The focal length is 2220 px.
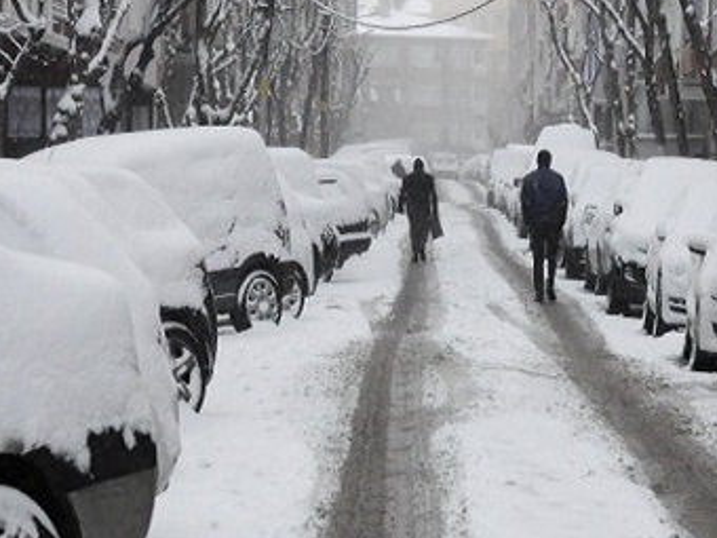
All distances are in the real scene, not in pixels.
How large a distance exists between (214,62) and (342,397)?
40.5m

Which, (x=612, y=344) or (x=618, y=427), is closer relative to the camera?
(x=618, y=427)

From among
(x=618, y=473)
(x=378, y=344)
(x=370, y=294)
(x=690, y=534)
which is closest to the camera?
(x=690, y=534)

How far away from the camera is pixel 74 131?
101 ft

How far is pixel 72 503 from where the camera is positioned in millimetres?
7305

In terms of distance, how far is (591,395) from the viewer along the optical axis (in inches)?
665

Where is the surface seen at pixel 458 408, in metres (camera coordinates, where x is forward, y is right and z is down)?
(15.74, 0.71, 0.98)

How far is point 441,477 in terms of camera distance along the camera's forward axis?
39.8 ft

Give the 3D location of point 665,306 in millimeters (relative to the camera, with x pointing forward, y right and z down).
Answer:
(22207, 3075, 382)

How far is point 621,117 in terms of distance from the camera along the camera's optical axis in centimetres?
6625

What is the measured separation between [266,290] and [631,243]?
17.7 feet

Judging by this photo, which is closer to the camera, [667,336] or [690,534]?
[690,534]

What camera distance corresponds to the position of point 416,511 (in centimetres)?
1095

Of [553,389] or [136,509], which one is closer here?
[136,509]

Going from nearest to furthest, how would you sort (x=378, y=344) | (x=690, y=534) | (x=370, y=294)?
(x=690, y=534) < (x=378, y=344) < (x=370, y=294)

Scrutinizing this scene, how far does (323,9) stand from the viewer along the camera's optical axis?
68402 millimetres

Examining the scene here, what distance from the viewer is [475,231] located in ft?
190

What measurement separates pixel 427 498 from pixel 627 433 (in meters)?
3.35

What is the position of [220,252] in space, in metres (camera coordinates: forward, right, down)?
(21.98, -1.36, -0.17)

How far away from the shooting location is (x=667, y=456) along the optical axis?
1326cm

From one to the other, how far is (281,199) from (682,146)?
988 inches

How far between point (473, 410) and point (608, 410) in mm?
1048

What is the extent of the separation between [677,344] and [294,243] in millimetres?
4728
